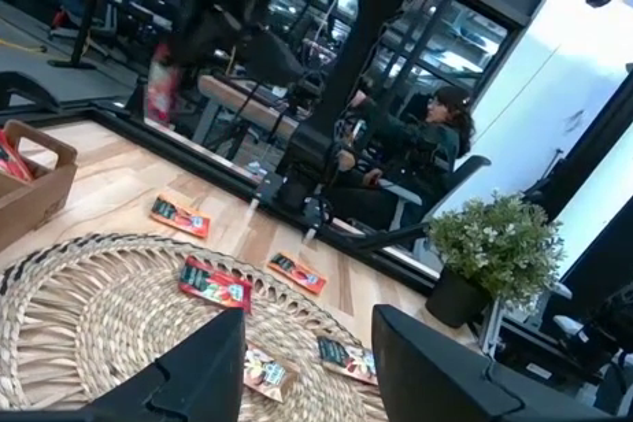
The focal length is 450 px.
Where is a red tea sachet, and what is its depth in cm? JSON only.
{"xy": [206, 281], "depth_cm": 44.9}
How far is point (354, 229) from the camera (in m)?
0.78
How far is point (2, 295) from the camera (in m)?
0.31
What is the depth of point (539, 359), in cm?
73.1
